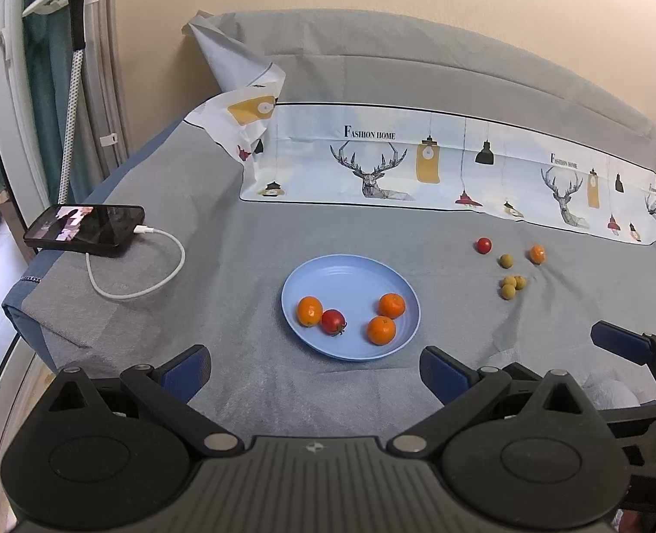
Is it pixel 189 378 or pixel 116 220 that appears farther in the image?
pixel 116 220

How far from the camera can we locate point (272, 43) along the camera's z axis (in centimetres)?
60.9

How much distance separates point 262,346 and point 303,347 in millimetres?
52

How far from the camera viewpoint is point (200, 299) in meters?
0.42

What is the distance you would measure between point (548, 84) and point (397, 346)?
0.85m

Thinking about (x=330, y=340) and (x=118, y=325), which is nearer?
(x=118, y=325)

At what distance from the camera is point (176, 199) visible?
0.39m

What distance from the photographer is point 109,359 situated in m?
0.22

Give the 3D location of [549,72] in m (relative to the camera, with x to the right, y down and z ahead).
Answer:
(0.635, -0.550, 0.624)

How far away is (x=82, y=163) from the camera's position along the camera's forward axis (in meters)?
0.67

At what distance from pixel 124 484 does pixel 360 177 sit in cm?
77.2

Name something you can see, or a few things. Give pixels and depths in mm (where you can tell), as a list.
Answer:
- white cable (155, 287)
- bed (249, 223): 595 mm
- long white printed cloth (413, 167): 766 mm
- black phone (84, 229): 276 mm

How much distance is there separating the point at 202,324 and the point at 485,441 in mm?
405

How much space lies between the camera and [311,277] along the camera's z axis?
48.5 centimetres

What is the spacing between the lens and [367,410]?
342 mm

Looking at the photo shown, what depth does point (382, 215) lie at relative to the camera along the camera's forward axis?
2.160 feet

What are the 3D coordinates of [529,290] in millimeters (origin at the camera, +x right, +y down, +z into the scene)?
(378, 43, 516)

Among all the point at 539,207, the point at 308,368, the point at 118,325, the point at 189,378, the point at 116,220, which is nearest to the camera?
the point at 189,378
